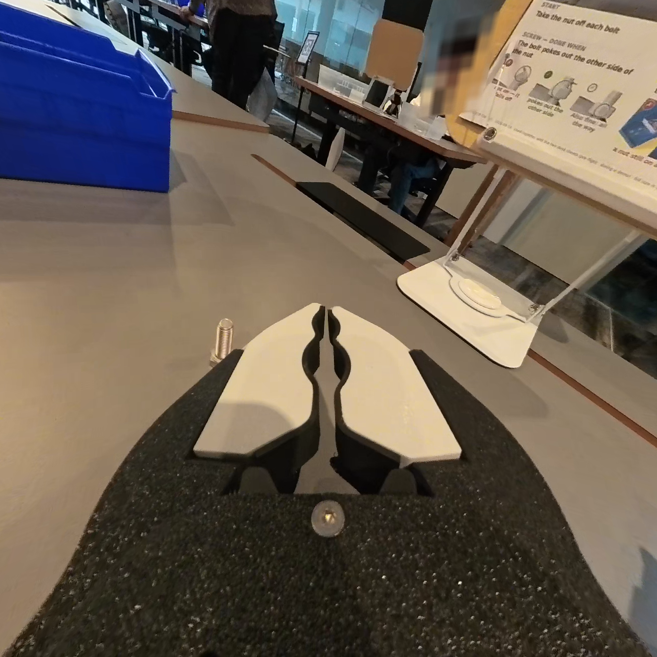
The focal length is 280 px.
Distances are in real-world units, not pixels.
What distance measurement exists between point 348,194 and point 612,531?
560 millimetres

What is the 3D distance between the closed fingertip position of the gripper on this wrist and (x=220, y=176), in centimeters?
38.2

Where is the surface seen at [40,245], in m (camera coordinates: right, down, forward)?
(-0.224, -0.065, 0.214)

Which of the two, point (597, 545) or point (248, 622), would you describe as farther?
point (597, 545)

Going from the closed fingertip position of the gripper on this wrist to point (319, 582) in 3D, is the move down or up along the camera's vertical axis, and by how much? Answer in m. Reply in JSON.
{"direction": "down", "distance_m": 0.048}

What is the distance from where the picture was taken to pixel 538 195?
289.6 centimetres

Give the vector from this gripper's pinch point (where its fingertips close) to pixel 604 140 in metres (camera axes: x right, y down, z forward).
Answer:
(0.255, -0.164, 0.112)

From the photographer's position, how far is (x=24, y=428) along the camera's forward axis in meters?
0.13

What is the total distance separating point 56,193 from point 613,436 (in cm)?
58.3

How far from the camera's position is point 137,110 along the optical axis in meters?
0.26

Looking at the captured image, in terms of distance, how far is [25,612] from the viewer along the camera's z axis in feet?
0.32

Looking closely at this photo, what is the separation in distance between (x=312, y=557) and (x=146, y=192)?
39.1cm

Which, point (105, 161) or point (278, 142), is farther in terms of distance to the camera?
point (278, 142)

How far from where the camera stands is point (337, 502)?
0.05m

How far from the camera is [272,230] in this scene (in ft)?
1.13

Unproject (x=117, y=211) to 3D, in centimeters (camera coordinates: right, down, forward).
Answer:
(-20.9, -11.6, 27.4)

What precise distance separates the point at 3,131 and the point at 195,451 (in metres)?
0.35

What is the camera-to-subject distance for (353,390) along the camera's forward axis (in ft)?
0.26

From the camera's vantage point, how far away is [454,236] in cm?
229.8

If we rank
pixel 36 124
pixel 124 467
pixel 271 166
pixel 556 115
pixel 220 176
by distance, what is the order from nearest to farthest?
pixel 124 467 < pixel 36 124 < pixel 556 115 < pixel 220 176 < pixel 271 166

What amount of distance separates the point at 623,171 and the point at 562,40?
0.14 m

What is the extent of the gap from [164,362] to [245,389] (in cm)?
12.8

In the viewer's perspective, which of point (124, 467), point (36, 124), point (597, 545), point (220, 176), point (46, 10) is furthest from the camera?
point (46, 10)

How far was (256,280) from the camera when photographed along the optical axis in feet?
0.87

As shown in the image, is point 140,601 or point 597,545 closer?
point 140,601

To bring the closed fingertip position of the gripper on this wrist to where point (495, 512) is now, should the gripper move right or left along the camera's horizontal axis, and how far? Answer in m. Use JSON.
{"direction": "right", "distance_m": 0.032}

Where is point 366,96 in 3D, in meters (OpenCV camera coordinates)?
(0.241, -1.453, 1.725)
